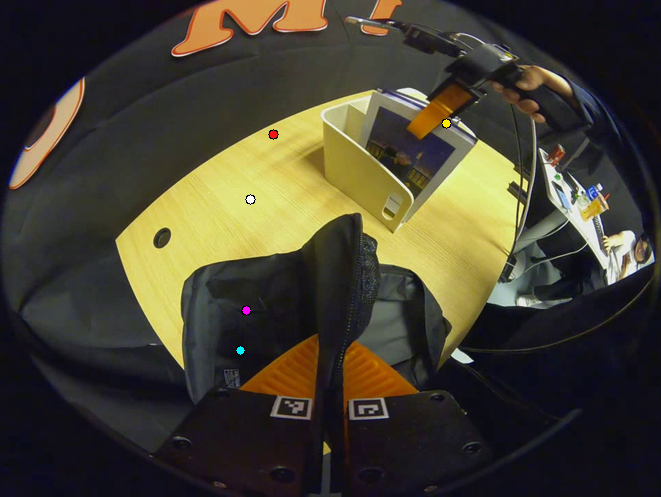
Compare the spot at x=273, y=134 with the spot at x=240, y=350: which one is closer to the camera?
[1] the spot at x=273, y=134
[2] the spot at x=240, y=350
2
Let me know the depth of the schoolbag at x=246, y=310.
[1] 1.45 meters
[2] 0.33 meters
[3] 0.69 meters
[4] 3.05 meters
2
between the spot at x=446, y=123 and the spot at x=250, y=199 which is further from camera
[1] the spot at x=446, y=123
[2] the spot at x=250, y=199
2
